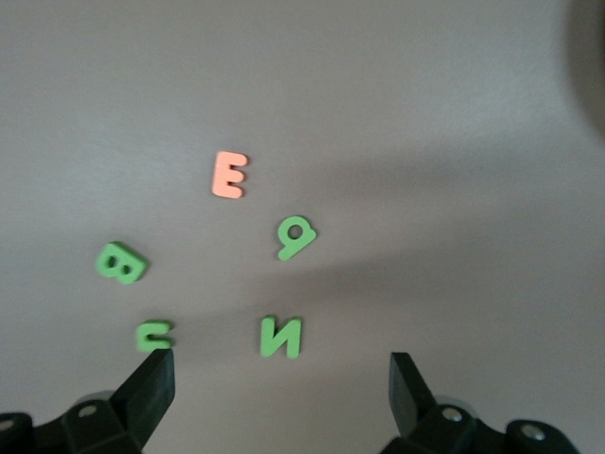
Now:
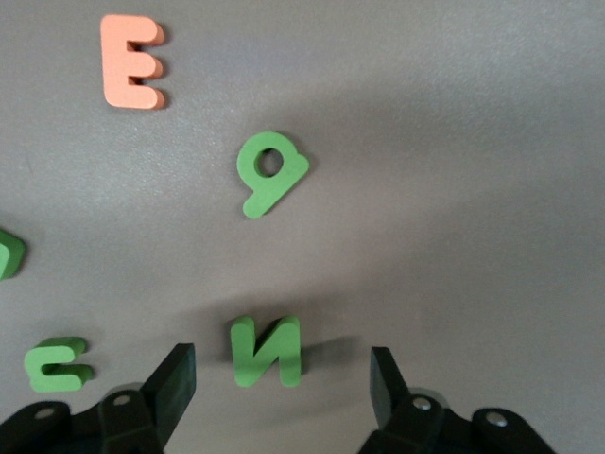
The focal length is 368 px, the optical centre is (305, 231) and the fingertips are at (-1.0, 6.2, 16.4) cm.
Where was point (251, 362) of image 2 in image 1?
[271, 342]
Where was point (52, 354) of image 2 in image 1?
[153, 328]
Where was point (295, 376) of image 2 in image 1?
[296, 352]
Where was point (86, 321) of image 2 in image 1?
[175, 310]
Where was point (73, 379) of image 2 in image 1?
[162, 345]
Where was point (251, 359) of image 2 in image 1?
[271, 340]
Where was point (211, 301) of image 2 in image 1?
[251, 305]
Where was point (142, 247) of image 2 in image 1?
[216, 270]
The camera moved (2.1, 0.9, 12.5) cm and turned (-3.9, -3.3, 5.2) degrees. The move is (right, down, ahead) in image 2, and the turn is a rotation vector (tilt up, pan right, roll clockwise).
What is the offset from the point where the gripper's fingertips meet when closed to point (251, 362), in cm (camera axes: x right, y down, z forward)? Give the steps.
Match in image 1: (271, 342)
Lens distortion: small
Without the rotation = (271, 342) rotated by (3.9, 3.3, -5.2) degrees = (302, 317)
Disparity in x = 302 - 251 = 51 px
Pixels from centre = 302 - 305 = -3 px
Depth = (focal length * move right - pixels from centre * move ahead) / disparity = (368 * 2.1 - (-3) * 12.5) / 51 = (772.8 - (-37.5)) / 51 = 810.3 / 51 = 15.9 cm
Right of the camera = (x - centre x) * depth / focal length = (251 - 305) * 15.9 / 368 = -2.3 cm
Down from the camera = (y - centre y) * depth / focal length = (362 - 231) * 15.9 / 368 = 5.7 cm
Offset = (right, down, depth) - fingertips = (-2.3, 5.7, 15.9) - (-1.0, 6.2, 16.4) = (-1.3, -0.5, -0.5) cm
Between the fingers? yes
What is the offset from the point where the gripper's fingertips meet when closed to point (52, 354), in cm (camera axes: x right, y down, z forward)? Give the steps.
Match in image 1: (153, 328)
Lens distortion: small
Without the rotation = (153, 328) rotated by (3.9, 3.3, -5.2) degrees = (187, 312)
Disparity in x = 187 - 52 = 135 px
Pixels from centre = 187 - 305 = -118 px
Depth = (focal length * move right - pixels from centre * move ahead) / disparity = (368 * 2.1 - (-118) * 12.5) / 135 = (772.8 - (-1475)) / 135 = 2247.8 / 135 = 16.7 cm
Right of the camera ~ -11.6 cm
Down from the camera ~ 5.7 cm
Offset = (right, down, depth) - fingertips = (-11.6, 5.7, 16.7) - (-1.0, 6.2, 16.4) = (-10.6, -0.5, 0.3) cm
Between the fingers? no
